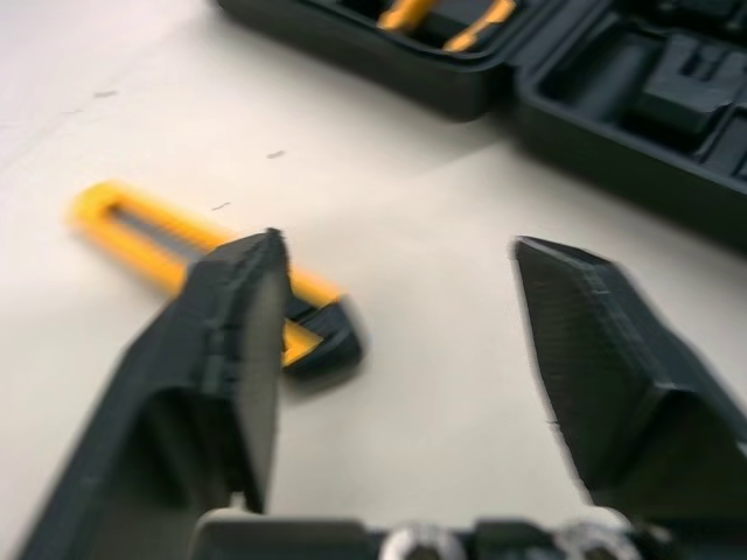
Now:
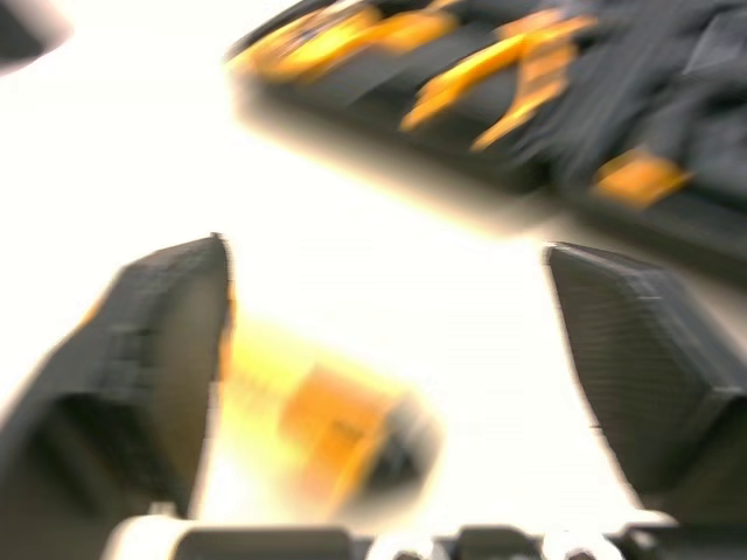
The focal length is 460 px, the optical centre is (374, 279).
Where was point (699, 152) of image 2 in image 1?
[651, 73]
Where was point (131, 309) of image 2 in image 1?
on the gripper
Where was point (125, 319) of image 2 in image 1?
on the gripper
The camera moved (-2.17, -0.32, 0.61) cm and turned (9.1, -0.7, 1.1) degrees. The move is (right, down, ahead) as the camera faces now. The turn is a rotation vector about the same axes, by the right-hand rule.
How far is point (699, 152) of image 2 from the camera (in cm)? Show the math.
Match in image 1: (651, 73)
Lens distortion: small
Without the rotation = (651, 73) rotated by (-9.1, 0.7, -1.1) degrees = (640, 149)
Disparity in x = 640 - 699 = -59 px
Pixels from centre = 640 - 374 = 266 px
Depth = (focal length * move right - pixels from centre * move ahead) / disparity = (460 * (-2.17) - 266 * 0.61) / (-59) = (-998.2 - 162.26) / (-59) = -1160.46 / (-59) = 19.7 cm
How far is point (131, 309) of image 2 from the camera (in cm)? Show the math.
Match in image 1: it moves with the camera, so can't triangulate
Depth ~ 6.3 cm
